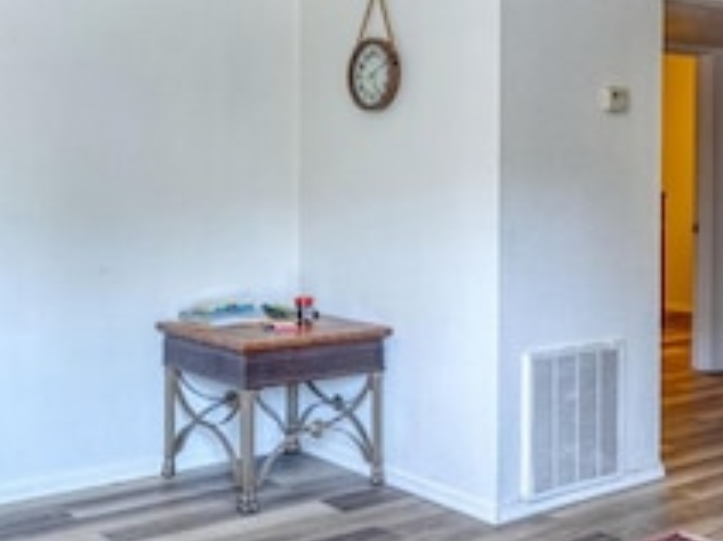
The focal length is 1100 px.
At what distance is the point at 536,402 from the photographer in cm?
430

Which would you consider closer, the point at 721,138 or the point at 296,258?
the point at 296,258

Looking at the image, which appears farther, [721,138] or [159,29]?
[721,138]

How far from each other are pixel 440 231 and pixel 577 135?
2.21ft

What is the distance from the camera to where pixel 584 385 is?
4469 millimetres

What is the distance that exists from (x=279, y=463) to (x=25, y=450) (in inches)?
43.5

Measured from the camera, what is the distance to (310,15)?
5055 millimetres

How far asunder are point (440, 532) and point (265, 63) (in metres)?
2.26

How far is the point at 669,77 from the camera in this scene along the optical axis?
9.27 m

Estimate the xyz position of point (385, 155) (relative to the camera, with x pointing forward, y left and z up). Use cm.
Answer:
(466, -10, 50)

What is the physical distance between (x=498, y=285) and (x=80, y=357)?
70.7 inches

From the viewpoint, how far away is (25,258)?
4498 millimetres

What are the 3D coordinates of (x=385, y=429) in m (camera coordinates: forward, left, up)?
(4.77, -0.10, -0.67)

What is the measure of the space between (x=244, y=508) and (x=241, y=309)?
917 millimetres

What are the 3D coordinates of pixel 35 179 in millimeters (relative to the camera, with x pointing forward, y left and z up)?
(4488, 1331, 381)

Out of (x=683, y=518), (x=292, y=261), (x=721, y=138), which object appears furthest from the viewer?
(x=721, y=138)

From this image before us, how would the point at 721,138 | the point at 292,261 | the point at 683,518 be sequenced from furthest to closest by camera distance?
1. the point at 721,138
2. the point at 292,261
3. the point at 683,518

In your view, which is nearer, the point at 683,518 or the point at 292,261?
the point at 683,518

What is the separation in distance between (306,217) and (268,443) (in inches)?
41.2

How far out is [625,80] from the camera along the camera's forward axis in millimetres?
4531

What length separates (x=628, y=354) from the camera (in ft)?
15.3

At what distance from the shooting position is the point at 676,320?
9522 millimetres

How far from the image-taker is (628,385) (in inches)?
184
